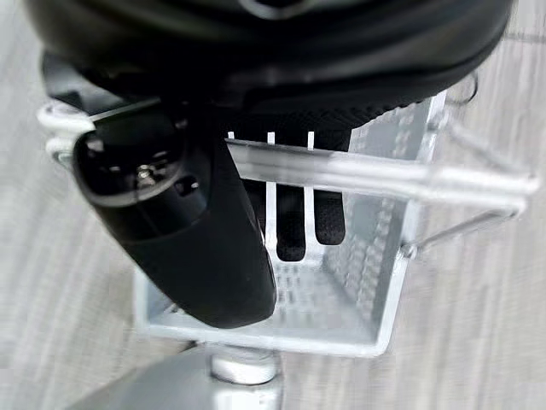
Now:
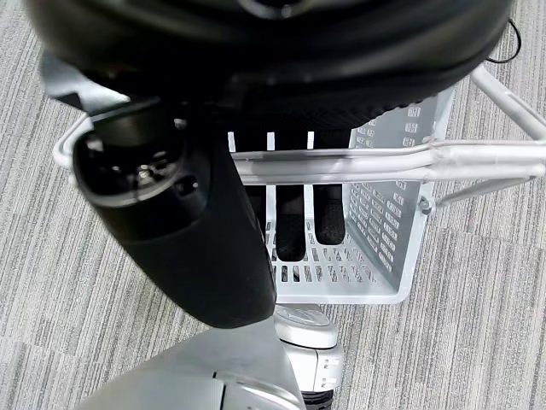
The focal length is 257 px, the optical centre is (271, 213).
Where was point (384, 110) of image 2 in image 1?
on the gripper
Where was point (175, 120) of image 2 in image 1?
on the gripper
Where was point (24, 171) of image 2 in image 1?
out of view
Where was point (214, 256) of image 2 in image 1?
on the gripper
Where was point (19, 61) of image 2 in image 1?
out of view
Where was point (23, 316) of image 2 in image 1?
out of view
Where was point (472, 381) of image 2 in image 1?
[377, 406]
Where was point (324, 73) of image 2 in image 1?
on the gripper
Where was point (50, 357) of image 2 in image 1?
out of view
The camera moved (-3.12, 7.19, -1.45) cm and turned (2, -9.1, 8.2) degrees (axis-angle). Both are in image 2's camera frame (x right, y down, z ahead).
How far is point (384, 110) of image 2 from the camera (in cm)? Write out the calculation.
In image 1: it moves with the camera, so can't triangulate
Depth ≈ 6.5 cm
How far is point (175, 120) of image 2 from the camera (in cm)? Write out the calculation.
In image 1: it moves with the camera, so can't triangulate
Depth ≈ 5.5 cm
